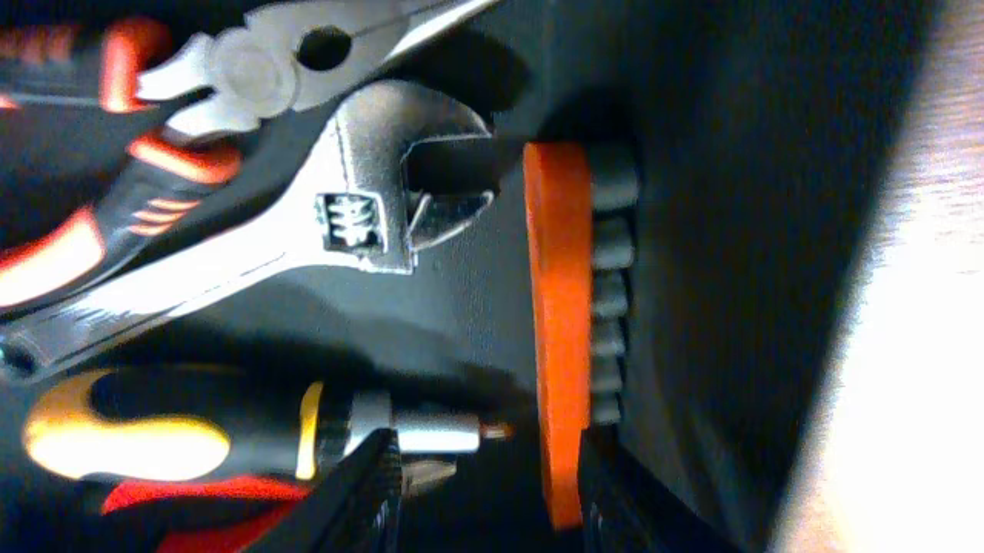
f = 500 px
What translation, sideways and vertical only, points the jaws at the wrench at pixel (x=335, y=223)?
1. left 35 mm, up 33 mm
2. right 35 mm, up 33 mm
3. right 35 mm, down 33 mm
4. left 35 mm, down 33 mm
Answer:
1.
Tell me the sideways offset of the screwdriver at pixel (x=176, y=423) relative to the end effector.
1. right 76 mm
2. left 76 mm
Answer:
2.
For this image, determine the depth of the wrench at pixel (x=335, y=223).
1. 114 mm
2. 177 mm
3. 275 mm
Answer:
1.
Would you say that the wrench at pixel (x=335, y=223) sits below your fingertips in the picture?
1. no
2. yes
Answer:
1.
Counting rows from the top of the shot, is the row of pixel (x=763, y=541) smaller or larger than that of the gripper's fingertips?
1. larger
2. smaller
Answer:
1.
